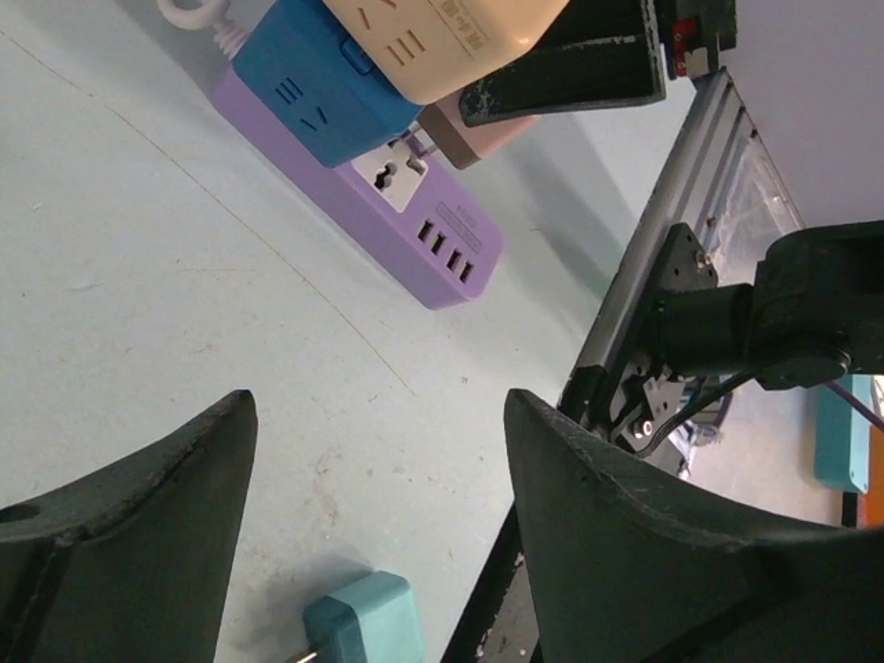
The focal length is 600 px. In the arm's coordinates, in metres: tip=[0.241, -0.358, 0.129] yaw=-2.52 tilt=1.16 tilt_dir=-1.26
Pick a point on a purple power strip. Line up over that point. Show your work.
Purple power strip: at (435, 242)
Spot straight below the gripper: (213, 417)
Offset right in the picture ≈ 0.098 m
Offset up in the picture ≈ 0.089 m
Picture right, in the arm's axes = (cos(yaw), sin(yaw)) = (cos(-2.52), sin(-2.52)) = (-0.813, -0.582)
Picture up, in the arm's axes = (-sin(yaw), cos(yaw)) = (0.582, -0.813)
Move = offset right · picture right + offset up · picture up = 0.098 · (-0.813, -0.582) + 0.089 · (0.582, -0.813) = (-0.028, -0.129) m
Goal = tip + move = (0.241, -0.358) + (-0.028, -0.129) = (0.213, -0.487) m
Distance to move = √((-0.028)² + (-0.129)²) = 0.132 m
Already lined up (within 0.02 m)? 0.132 ≥ 0.02, so no
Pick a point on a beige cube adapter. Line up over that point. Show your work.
Beige cube adapter: at (435, 42)
Spot straight below the gripper: (213, 417)
Offset right in the picture ≈ 0.020 m
Offset up in the picture ≈ 0.111 m
Picture right, in the arm's axes = (cos(yaw), sin(yaw)) = (cos(-2.52), sin(-2.52)) = (-0.813, -0.582)
Picture up, in the arm's axes = (-sin(yaw), cos(yaw)) = (0.582, -0.813)
Move = offset right · picture right + offset up · picture up = 0.020 · (-0.813, -0.582) + 0.111 · (0.582, -0.813) = (0.048, -0.102) m
Goal = tip + move = (0.241, -0.358) + (0.048, -0.102) = (0.289, -0.460) m
Distance to move = √(0.048² + (-0.102)²) = 0.113 m
Already lined up (within 0.02 m)? 0.113 ≥ 0.02, so no
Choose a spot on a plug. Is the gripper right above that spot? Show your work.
Plug: at (301, 65)
Spot straight below the gripper: (213, 417)
Offset right in the picture ≈ 0.000 m
Offset up in the picture ≈ 0.122 m
Picture right, in the arm's axes = (cos(yaw), sin(yaw)) = (cos(-2.52), sin(-2.52)) = (-0.813, -0.582)
Picture up, in the arm's axes = (-sin(yaw), cos(yaw)) = (0.582, -0.813)
Move = offset right · picture right + offset up · picture up = 0.000 · (-0.813, -0.582) + 0.122 · (0.582, -0.813) = (0.071, -0.099) m
Goal = tip + move = (0.241, -0.358) + (0.071, -0.099) = (0.312, -0.457) m
Distance to move = √(0.071² + (-0.099)²) = 0.122 m
Lined up (within 0.02 m)? 0.122 ≥ 0.02, so no
